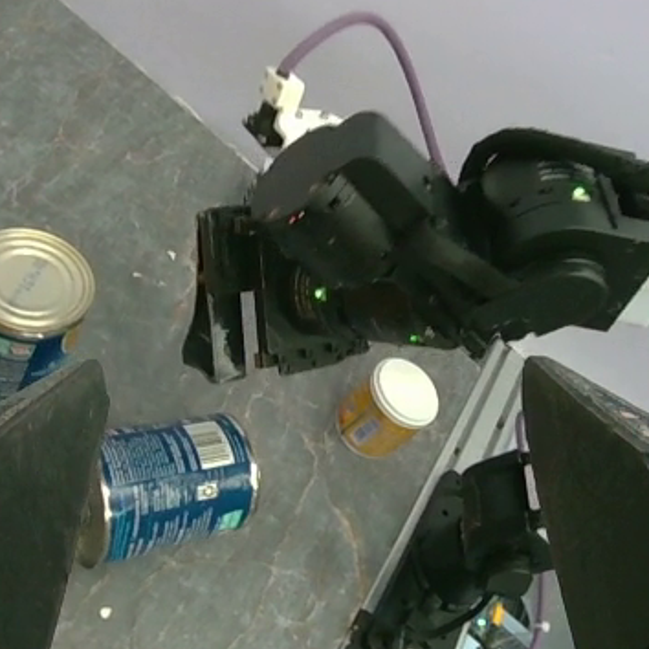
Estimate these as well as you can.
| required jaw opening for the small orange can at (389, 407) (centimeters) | 6.2 |
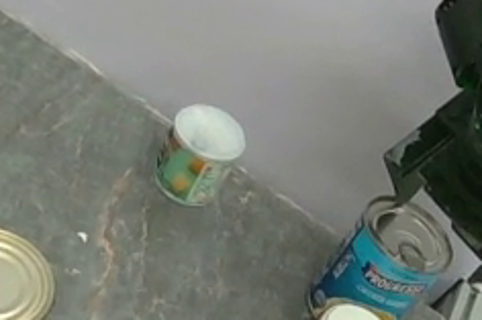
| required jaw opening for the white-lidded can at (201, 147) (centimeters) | 6.0 |
